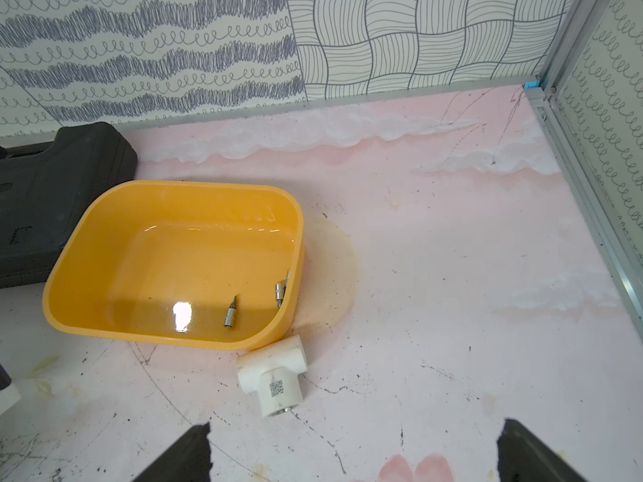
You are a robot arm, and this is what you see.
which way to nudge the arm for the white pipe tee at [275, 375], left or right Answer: Left.
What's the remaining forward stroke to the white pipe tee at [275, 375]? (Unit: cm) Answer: 14.0 centimeters.
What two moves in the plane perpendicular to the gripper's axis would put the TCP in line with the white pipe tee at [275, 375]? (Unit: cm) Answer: Left 6.9 centimeters, down 11.7 centimeters.
